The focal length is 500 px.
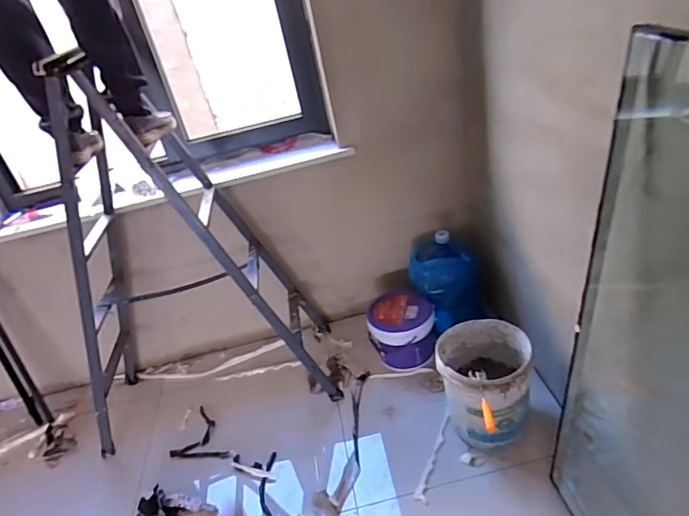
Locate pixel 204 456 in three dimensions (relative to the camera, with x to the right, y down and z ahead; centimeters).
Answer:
(-52.6, 74.8, 189.6)

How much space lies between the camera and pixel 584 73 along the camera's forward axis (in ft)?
3.447

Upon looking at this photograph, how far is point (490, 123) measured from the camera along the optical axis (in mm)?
1792

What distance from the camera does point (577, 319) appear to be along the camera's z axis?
50.01 inches

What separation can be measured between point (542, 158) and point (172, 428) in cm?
167.1

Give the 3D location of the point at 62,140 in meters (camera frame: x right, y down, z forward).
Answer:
(-0.800, -0.334, 1.430)

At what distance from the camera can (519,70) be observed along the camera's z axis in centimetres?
137.8

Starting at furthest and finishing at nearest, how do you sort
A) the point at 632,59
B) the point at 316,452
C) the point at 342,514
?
the point at 316,452 > the point at 342,514 > the point at 632,59

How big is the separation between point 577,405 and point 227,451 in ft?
4.050

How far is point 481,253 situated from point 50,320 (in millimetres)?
1875

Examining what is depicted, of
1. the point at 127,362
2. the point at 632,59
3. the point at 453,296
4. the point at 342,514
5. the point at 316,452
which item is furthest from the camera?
the point at 127,362

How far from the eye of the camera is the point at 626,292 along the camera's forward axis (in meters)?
1.345

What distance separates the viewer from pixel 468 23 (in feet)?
5.732

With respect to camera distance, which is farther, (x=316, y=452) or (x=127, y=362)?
(x=127, y=362)

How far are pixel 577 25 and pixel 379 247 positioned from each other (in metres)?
1.399

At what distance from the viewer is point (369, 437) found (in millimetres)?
1811

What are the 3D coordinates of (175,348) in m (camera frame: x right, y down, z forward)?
(-0.775, 0.413, 2.306)

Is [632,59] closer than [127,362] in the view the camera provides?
Yes

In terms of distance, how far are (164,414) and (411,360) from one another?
40.77 inches

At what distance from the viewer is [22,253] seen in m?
2.046

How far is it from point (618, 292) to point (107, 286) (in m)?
1.748

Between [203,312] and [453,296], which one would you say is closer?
[453,296]

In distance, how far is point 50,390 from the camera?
216.9 centimetres
